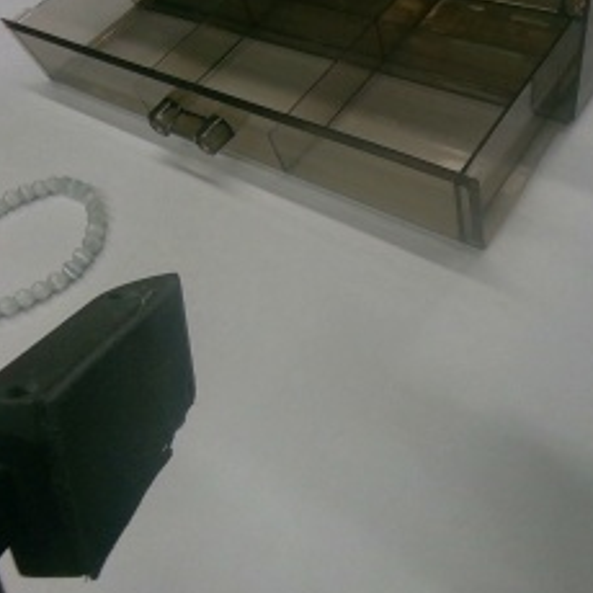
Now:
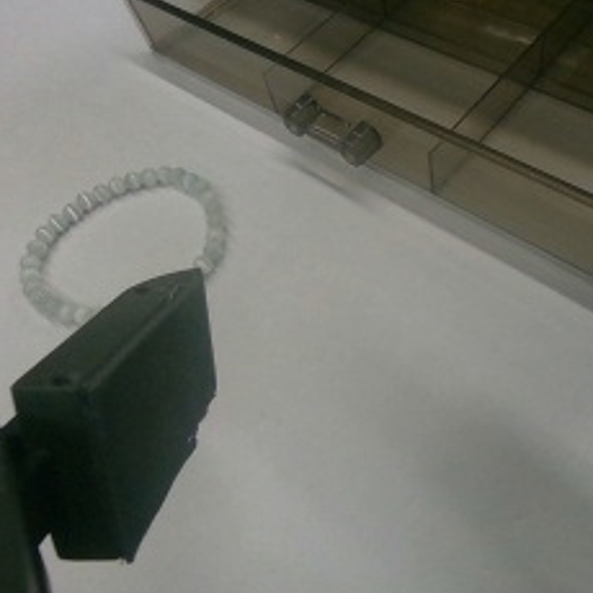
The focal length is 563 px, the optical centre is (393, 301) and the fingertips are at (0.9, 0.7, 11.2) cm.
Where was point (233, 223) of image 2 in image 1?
[113, 218]
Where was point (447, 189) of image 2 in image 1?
[298, 168]
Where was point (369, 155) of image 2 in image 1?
[223, 144]
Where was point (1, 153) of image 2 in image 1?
out of view
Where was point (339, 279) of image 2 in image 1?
[200, 255]
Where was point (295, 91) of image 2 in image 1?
[158, 97]
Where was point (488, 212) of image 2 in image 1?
[327, 181]
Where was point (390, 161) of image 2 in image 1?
[245, 147]
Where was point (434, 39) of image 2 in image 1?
[296, 40]
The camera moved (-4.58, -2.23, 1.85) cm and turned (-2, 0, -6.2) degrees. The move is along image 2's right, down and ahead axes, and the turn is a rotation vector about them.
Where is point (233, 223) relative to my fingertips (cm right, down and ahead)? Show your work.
In image 1: (113, 218)
Lens distortion: small
Corrected for the turn = (113, 218) rotated by (2, 0, 6.2) degrees = (123, 168)
Shift in x = 123 - 233 = -110 px
Pixels from centre = 123 - 393 = -270 px
Depth = (focal length · move right - pixels from centre · move ahead) / shift = (563 · (-4.58) - (-270) · 1.85) / (-110) = (-2578.54 - (-499.5)) / (-110) = -2079.04 / (-110) = 18.9 cm
Right of the camera = (x - centre x) · depth / focal length = (233 - 393) · 18.9 / 563 = -5.4 cm
Down from the camera = (y - centre y) · depth / focal length = (223 - 301) · 18.9 / 563 = -2.6 cm
From the fingertips = (right, down, depth) - fingertips = (-5.4, -2.6, 18.9) - (0.9, 0.7, 11.2) = (-6.3, -3.3, 7.7) cm
Between the fingers? no
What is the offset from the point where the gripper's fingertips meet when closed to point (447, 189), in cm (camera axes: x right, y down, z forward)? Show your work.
In image 1: (298, 168)
Lens distortion: small
Corrected for the turn = (298, 168) rotated by (2, 0, 6.2) degrees = (313, 137)
Shift in x = 313 - 447 = -134 px
Pixels from centre = 313 - 393 = -80 px
Depth = (focal length · move right - pixels from centre · move ahead) / shift = (563 · (-4.58) - (-80) · 1.85) / (-134) = (-2578.54 - (-148)) / (-134) = -2430.54 / (-134) = 18.1 cm
Right of the camera = (x - centre x) · depth / focal length = (447 - 393) · 18.1 / 563 = 1.7 cm
Down from the camera = (y - centre y) · depth / focal length = (189 - 301) · 18.1 / 563 = -3.6 cm
From the fingertips = (right, down, depth) - fingertips = (1.7, -3.6, 18.1) - (0.9, 0.7, 11.2) = (0.8, -4.3, 6.9) cm
Between the fingers? no
